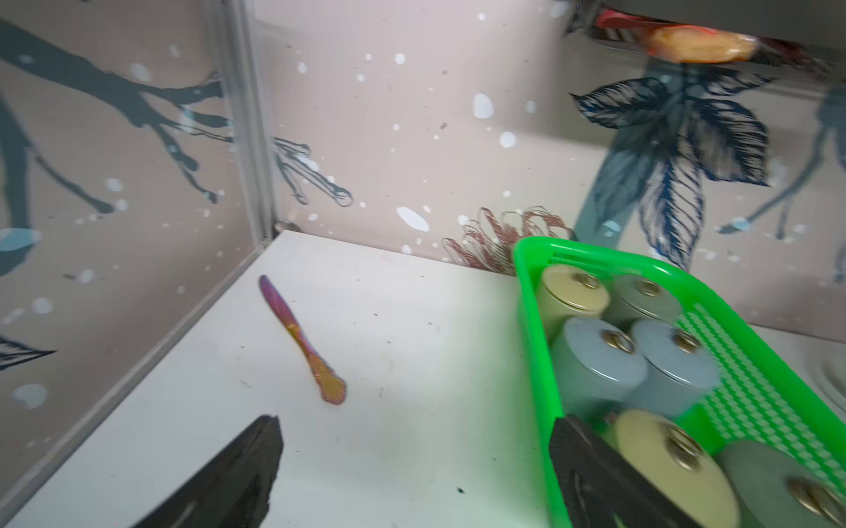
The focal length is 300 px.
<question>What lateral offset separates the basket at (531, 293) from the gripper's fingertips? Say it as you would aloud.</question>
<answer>Right thirteen centimetres</answer>
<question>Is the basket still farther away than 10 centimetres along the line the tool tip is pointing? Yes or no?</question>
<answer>Yes</answer>
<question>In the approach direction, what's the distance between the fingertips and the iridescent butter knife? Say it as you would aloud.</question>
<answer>Twenty-two centimetres</answer>
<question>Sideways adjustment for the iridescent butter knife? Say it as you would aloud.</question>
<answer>Left fourteen centimetres</answer>
